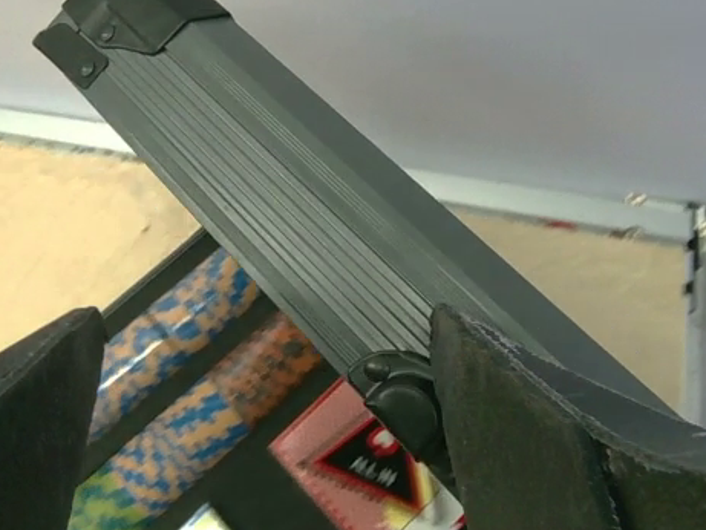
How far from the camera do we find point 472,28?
13.46 inches

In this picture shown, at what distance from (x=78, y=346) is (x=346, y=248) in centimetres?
7.2

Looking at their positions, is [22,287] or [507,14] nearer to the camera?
[507,14]

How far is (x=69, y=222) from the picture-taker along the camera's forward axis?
44.7 centimetres

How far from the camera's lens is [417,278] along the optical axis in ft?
0.54

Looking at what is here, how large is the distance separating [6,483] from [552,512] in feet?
0.24

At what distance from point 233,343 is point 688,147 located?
0.29 meters

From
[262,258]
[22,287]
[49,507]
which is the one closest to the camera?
[49,507]

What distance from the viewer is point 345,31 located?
35.7 cm

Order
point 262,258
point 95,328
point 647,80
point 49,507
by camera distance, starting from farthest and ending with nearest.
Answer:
point 647,80
point 262,258
point 95,328
point 49,507

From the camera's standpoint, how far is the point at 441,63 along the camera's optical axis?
37.1 centimetres

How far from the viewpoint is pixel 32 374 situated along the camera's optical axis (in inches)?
3.87

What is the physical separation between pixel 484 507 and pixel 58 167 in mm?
434

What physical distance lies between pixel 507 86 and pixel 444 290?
250mm

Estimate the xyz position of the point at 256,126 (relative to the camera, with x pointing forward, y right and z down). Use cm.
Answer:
(17.7, -2.6, -3.7)

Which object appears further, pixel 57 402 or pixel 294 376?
pixel 294 376

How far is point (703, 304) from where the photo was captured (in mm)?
454

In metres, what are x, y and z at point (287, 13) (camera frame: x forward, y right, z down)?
(0.349, -0.036, -0.135)

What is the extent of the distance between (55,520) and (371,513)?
0.779 ft

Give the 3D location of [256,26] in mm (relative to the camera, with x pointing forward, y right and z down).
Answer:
(363, -54, -133)

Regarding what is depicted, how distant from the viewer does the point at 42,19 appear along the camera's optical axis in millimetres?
384

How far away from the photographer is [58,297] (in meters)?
0.43

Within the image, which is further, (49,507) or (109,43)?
(109,43)
